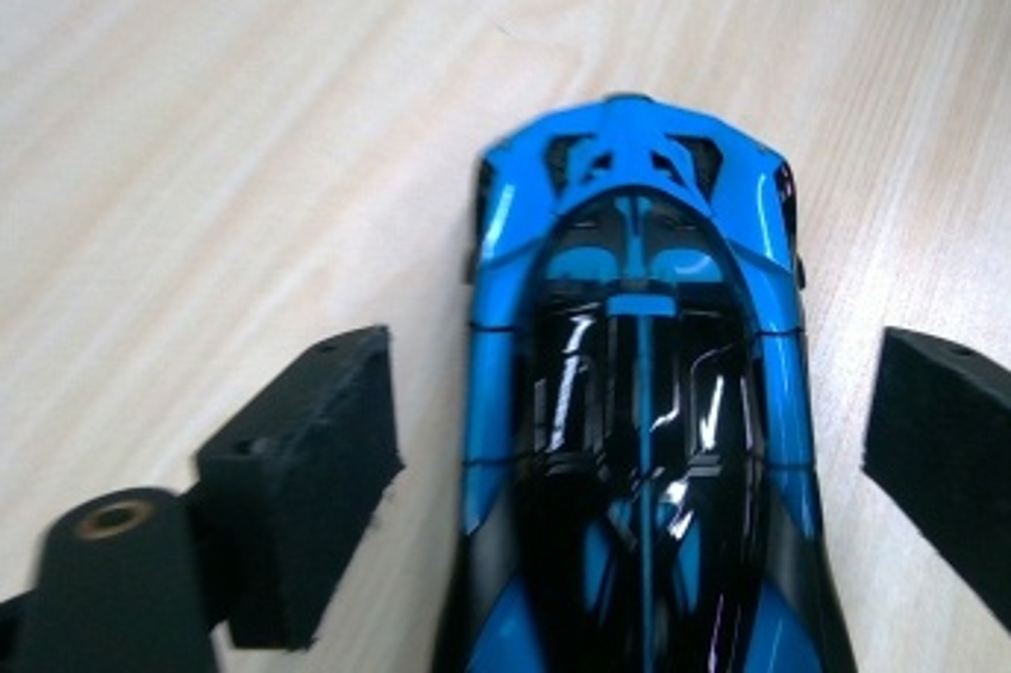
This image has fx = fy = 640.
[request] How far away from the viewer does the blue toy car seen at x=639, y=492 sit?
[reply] 10.3 centimetres
